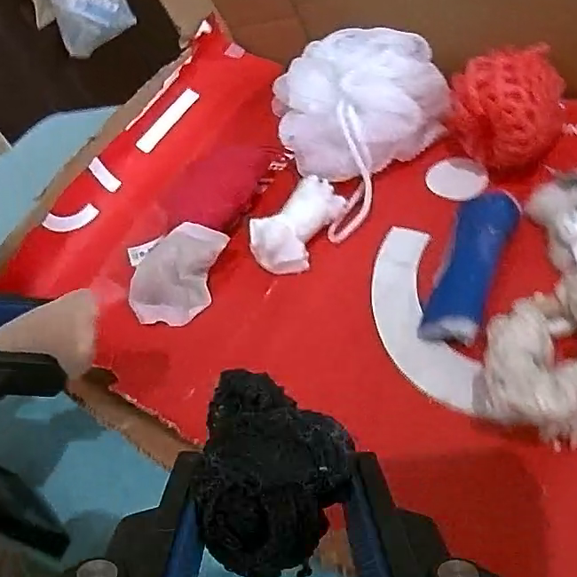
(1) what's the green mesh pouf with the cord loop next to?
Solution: the pouf is white, and it's next to a red mesh bundle.
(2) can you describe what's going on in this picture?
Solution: a gripper is holding a dark, fuzzy bundle over a cardboard piece with a bright printed surface. several soft items are spread out on it, including a puffy mesh bath sponge and some rolled or bunched-up fabric. part of a light blue surface shows underneath.
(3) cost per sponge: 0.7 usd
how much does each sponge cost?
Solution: each sponge costs 0.7 usd.
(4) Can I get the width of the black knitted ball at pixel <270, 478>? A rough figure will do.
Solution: About 0.03 m.
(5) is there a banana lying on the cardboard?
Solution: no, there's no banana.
